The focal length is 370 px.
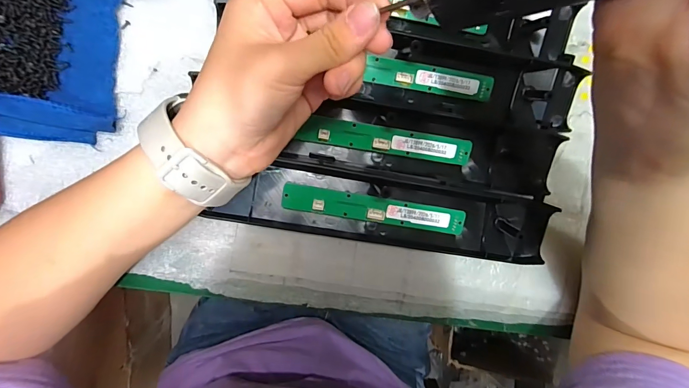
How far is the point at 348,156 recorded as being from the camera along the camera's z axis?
282 mm

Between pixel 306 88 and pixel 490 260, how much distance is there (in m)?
0.200

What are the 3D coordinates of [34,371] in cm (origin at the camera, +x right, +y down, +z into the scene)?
(-19.4, 11.2, 23.0)

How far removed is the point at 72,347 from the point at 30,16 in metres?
0.551

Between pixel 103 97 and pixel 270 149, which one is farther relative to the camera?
pixel 103 97

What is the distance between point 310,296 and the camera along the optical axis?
285mm

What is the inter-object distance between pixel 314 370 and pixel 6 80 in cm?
35.3

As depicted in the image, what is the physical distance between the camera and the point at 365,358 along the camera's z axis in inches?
17.02

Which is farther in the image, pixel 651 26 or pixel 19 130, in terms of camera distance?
pixel 19 130

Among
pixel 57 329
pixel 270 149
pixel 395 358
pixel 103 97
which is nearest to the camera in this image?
pixel 270 149

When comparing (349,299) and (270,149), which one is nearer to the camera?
(270,149)

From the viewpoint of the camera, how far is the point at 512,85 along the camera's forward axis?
0.941ft

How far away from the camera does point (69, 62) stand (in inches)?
10.06

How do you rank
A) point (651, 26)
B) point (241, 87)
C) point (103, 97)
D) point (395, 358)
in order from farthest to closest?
point (395, 358) > point (103, 97) > point (241, 87) > point (651, 26)

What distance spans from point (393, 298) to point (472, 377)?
91.2 cm

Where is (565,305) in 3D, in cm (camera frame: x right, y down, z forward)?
(18.3, 9.3, 30.4)

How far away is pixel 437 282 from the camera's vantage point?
0.294 m

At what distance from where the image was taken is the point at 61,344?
1.877ft

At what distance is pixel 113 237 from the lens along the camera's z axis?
0.205m

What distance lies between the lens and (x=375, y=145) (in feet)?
0.896

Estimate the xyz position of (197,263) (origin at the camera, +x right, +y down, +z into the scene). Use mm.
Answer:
(-109, 51, 273)

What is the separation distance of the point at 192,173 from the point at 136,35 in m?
0.148

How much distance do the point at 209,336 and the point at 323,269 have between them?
0.250 meters
